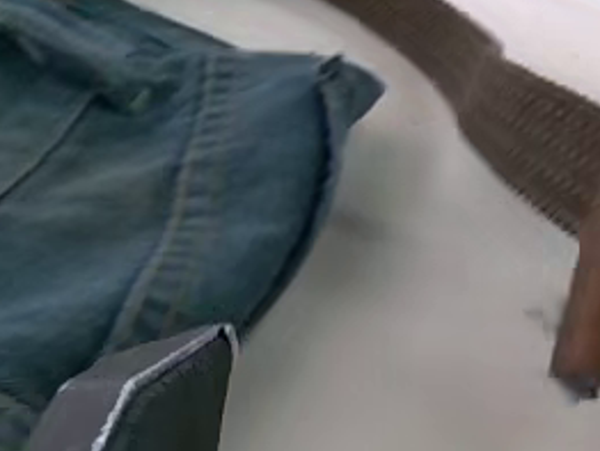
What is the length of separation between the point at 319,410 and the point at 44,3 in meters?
0.173

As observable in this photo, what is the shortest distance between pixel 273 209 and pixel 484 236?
7.9cm

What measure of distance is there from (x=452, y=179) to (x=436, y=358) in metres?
0.103

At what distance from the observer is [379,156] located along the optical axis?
33.3 cm

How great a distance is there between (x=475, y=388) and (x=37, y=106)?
16.0cm

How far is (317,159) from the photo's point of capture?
28.3 centimetres

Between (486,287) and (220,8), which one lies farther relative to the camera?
(220,8)

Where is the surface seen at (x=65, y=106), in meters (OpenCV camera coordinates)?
(-0.070, -0.036, 0.298)

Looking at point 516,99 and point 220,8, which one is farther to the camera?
point 220,8

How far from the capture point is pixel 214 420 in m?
0.097

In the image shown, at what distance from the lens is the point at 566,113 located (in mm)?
260

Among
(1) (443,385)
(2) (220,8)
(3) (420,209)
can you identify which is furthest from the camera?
(2) (220,8)

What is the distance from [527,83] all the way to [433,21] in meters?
0.111

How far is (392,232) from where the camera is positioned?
292 millimetres

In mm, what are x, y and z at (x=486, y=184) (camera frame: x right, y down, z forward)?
(68, -15, 327)

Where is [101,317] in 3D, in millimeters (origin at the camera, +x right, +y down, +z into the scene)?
(-42, 20, 207)

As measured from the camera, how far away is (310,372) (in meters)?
0.231

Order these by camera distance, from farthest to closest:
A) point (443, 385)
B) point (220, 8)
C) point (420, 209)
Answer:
point (220, 8), point (420, 209), point (443, 385)

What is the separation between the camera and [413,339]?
0.809ft

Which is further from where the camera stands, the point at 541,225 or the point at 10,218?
the point at 541,225

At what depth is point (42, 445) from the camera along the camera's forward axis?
74 millimetres

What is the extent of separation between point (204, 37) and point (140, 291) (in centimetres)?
19.0

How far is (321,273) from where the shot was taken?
26.8 centimetres
